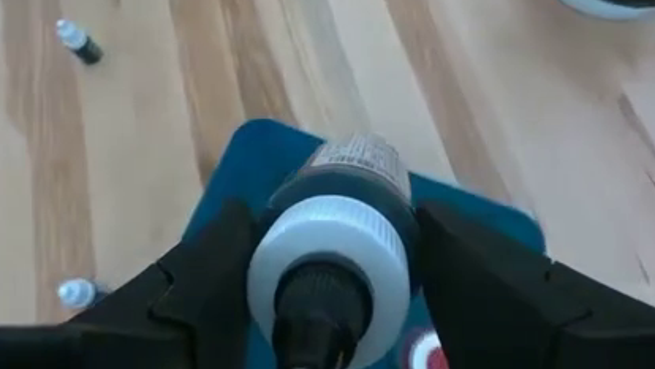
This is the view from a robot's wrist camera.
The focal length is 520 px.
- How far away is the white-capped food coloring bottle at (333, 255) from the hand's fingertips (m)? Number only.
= 0.026
